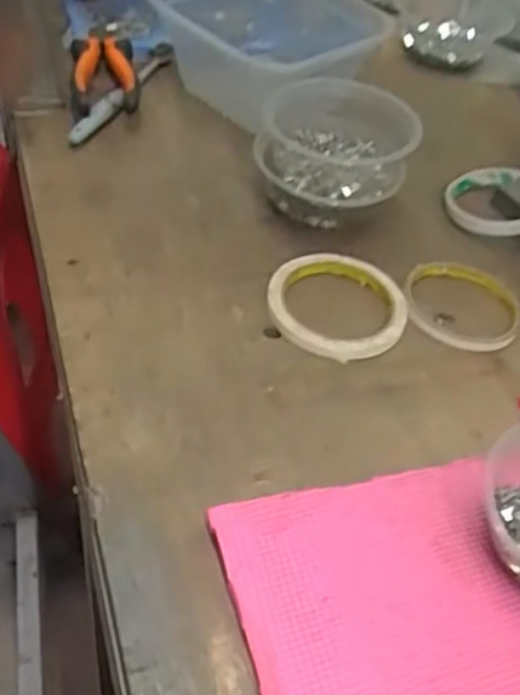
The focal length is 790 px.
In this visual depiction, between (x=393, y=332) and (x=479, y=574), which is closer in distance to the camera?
(x=479, y=574)

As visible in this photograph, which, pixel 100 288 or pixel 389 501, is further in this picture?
pixel 100 288

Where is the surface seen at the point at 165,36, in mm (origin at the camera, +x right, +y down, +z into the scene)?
(-86, -282, 747)

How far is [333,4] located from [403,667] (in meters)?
0.70

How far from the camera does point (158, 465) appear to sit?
1.466ft

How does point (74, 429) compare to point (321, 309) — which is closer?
point (74, 429)

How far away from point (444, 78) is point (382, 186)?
303mm

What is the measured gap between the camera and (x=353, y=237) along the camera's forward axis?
0.61m

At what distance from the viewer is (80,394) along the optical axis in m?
0.47

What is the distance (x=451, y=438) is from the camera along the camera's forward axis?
48.5 centimetres

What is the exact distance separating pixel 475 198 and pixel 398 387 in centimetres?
24.4

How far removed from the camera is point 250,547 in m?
0.40

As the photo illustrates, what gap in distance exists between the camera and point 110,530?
1.374 ft

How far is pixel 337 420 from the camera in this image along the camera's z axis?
0.48 metres

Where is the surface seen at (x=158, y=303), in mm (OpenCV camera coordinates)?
(-69, -29, 542)

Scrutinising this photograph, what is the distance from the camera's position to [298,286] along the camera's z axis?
56.3 centimetres

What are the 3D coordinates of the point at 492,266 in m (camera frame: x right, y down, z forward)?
(0.182, -0.063, 0.622)

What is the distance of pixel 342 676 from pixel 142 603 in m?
0.10

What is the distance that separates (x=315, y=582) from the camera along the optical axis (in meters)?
0.40

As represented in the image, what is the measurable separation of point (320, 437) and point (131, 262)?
0.20 meters

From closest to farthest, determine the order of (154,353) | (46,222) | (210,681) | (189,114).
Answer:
(210,681)
(154,353)
(46,222)
(189,114)

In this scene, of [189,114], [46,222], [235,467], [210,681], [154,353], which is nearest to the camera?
[210,681]

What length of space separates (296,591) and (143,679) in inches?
3.36
